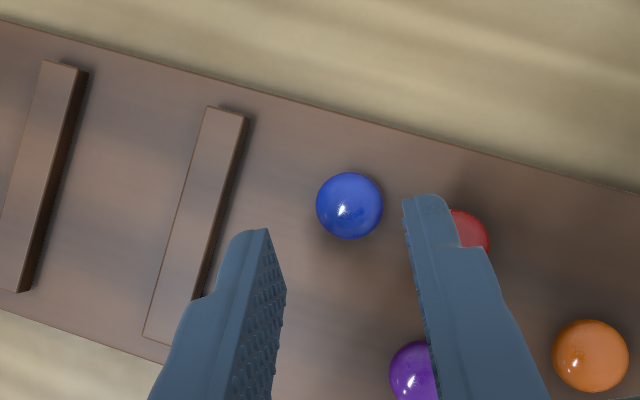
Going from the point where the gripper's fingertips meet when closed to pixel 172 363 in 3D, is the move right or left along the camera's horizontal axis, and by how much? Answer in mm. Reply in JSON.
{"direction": "left", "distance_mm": 32}

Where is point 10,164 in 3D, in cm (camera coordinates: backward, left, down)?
(-20.9, 11.0, -1.3)

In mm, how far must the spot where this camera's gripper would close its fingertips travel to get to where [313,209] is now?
44

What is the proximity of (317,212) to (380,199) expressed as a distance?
0.021 meters

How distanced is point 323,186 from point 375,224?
21mm

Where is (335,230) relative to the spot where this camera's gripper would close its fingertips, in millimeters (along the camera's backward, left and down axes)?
(-34, 1, -2)

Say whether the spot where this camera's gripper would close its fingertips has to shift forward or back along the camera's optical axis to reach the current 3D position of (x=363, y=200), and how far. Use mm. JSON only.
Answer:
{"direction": "forward", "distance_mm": 31}

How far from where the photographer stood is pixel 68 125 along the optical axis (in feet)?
0.660

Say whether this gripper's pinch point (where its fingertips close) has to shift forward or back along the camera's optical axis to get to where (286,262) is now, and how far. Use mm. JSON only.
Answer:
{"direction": "forward", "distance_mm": 44}

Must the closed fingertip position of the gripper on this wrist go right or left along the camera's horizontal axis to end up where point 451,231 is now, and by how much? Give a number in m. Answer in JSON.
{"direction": "right", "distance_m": 0.023}

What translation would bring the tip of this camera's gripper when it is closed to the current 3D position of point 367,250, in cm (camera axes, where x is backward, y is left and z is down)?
(-4.0, -1.0, 0.5)

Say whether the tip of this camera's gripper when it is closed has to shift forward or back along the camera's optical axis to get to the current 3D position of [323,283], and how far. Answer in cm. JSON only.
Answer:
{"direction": "forward", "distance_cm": 4.2}

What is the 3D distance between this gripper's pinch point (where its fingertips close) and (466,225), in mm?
48

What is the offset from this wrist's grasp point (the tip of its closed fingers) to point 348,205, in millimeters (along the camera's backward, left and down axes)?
(-31, -3, -10)

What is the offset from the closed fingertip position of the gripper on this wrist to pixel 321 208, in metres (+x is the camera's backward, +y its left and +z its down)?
(-0.035, 0.005, -0.009)

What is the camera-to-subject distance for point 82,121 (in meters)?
0.206

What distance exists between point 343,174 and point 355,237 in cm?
2.0

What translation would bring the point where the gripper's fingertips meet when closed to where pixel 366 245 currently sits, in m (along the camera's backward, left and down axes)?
(-0.040, -0.010, 0.003)

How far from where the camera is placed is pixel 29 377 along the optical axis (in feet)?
0.712

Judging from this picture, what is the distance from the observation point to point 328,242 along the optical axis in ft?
0.637
